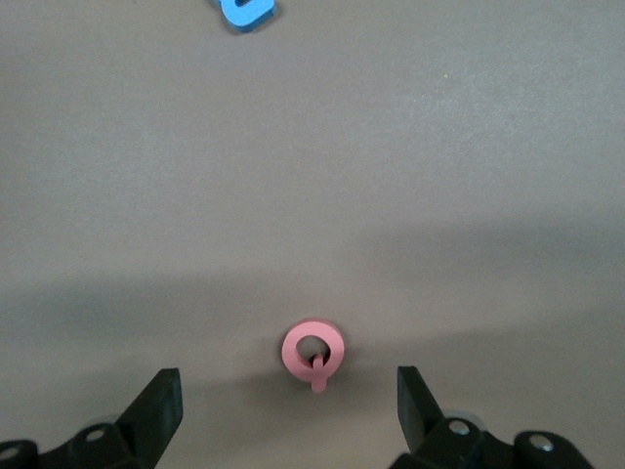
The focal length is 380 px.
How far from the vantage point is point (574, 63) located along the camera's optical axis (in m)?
0.192

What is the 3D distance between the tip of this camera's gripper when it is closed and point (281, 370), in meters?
0.046

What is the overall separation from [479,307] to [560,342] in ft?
0.161

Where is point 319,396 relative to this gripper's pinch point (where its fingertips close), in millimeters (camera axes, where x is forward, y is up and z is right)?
(44, -29, 14)

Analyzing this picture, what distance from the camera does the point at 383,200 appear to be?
7.81 inches

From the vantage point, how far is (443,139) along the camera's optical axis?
0.196 m

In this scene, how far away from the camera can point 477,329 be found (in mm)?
204

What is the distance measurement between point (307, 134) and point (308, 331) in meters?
0.102

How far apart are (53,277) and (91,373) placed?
57 mm

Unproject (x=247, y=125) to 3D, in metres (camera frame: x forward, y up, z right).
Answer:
(0.195, 0.057, -0.035)

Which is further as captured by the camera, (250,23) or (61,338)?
(61,338)

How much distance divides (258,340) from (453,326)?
0.106 metres

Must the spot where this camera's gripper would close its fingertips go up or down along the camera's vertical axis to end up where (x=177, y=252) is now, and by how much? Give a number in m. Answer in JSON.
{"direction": "up", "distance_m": 0.051}

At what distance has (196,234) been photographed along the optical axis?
20.0 cm

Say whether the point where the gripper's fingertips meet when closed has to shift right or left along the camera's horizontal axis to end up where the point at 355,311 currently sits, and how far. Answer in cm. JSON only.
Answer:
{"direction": "right", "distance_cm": 3.3}

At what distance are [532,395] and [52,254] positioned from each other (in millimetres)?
273

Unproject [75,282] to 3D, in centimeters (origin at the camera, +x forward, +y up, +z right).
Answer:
(20.3, -2.5, -12.9)

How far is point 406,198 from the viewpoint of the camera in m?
0.198

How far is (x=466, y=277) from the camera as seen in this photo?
0.202 meters

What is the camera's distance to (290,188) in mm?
198

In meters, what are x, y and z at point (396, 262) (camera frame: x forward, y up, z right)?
(0.201, -0.014, 0.044)

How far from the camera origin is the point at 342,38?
192mm

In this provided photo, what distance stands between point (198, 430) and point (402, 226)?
16.0 centimetres
